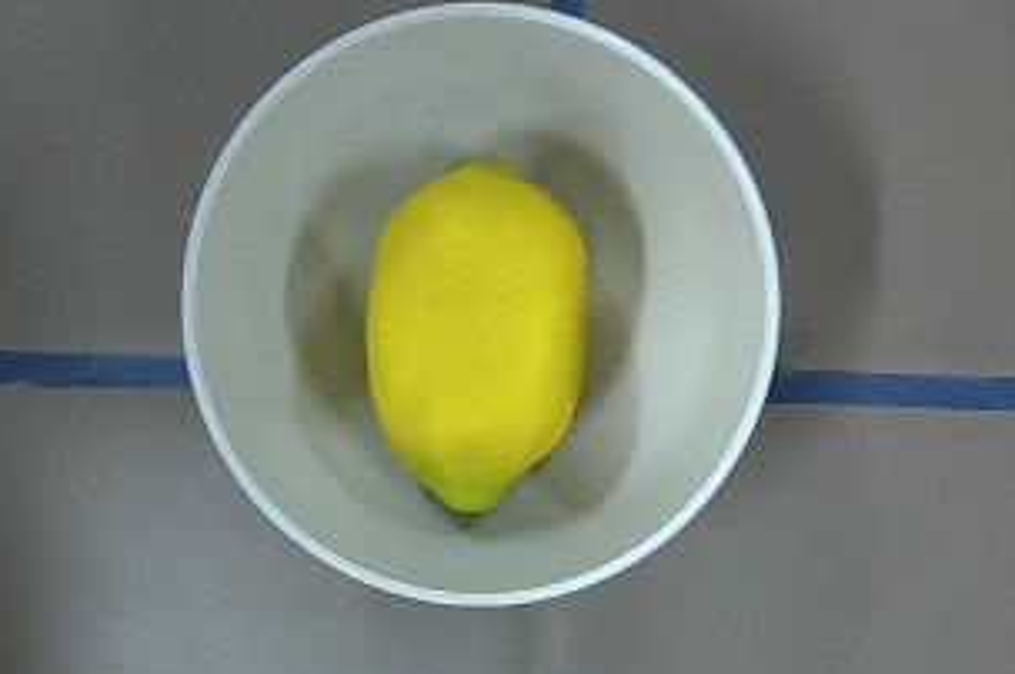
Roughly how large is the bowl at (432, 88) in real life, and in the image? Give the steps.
Real size ≈ 15.1 cm
Edge pixels: (482, 5), (482, 605)
Apparent size = 605 − 5 = 600 px
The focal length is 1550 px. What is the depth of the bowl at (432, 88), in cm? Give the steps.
Depth = focal length × real size / apparent size = 1550 × 15.1 / 600 = 39.0 cm
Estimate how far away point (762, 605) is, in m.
0.464
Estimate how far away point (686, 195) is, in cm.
41.2
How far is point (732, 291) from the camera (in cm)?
40.6
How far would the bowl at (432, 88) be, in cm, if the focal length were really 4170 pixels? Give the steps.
Depth = focal length × real size / apparent size = 4170 × 15.1 / 600 = 104.9 cm
